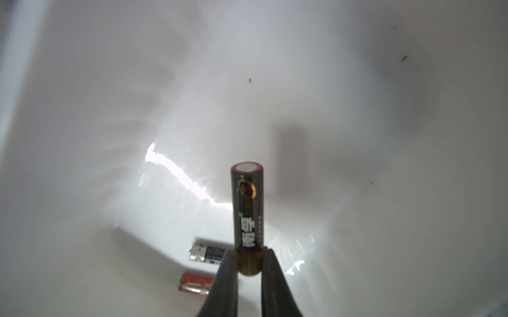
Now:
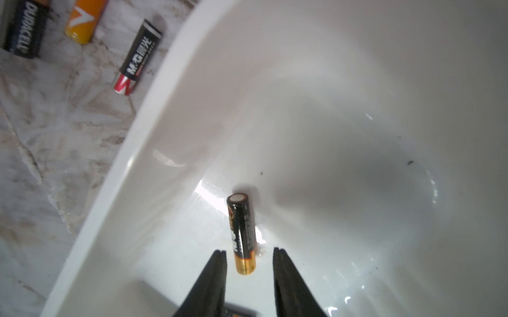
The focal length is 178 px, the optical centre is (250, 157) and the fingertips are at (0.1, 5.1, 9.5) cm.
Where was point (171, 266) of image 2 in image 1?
[151, 205]
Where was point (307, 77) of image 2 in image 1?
out of view
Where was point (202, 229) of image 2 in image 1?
[185, 156]
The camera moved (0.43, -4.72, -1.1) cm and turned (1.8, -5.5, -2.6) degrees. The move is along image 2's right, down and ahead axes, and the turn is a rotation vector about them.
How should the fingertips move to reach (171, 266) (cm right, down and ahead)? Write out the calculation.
In image 1: (151, 205)
Lens distortion: small
Without the rotation = (151, 205) rotated by (-1.8, 5.5, 2.6) degrees = (170, 205)
Shift in y = 205 - 266 = -61 px
Pixels from centre = 205 - 157 = 48 px
Depth = (focal length × move down - pixels from centre × move ahead) / shift = (178 × (-4.72) - 48 × (-1.1)) / (-61) = (-840.16 - (-52.8)) / (-61) = -787.36 / (-61) = 12.9 cm
Right of the camera ≈ -5.7 cm
Down from the camera ≈ 7.4 cm
From the fingertips = (right, down, depth) - fingertips = (-5.7, 7.4, 12.9) - (0.1, 5.1, 9.5) = (-5.8, 2.3, 3.4) cm
Between the fingers? no
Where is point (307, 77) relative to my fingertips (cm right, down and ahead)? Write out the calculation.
In image 1: out of view, so can't triangulate
Depth by eye ≈ 9.7 cm
Right of the camera ≈ 3.1 cm
Down from the camera ≈ -4.1 cm
From the fingertips = (right, down, depth) - fingertips = (3.1, -4.1, 9.7) - (0.1, 5.1, 9.5) = (3.0, -9.2, 0.2) cm
Between the fingers? no
